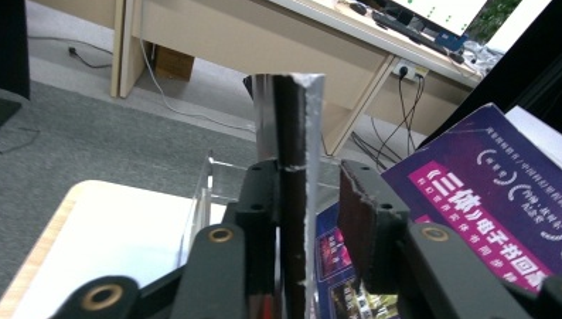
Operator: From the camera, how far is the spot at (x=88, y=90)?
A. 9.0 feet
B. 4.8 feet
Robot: B
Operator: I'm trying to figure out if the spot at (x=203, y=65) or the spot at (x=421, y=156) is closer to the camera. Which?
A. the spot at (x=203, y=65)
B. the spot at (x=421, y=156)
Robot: B
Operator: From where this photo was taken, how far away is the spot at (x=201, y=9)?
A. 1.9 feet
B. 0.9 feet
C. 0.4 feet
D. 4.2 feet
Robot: D
